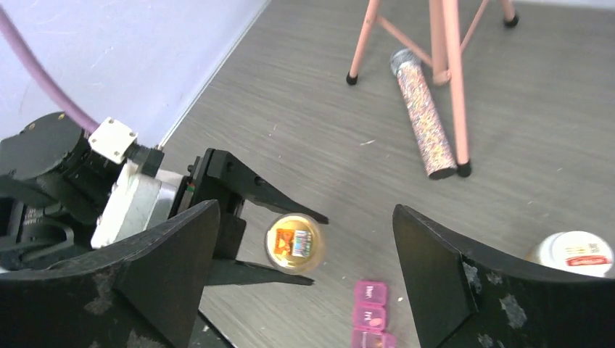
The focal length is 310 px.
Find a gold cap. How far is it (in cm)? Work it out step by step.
Pixel: (293, 238)
Edges: (288, 214), (300, 273)
Size in pixels = √((300 - 288)² + (273 - 214)²) = 60 px
Physical size ≈ 4.3 cm
Depth = focal length × physical size / size in pixels = 310 × 4.3 / 60 = 22.2 cm
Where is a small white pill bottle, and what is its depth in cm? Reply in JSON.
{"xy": [573, 251], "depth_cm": 27.2}
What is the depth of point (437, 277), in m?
0.099
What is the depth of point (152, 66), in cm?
68.1
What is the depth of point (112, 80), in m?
0.633
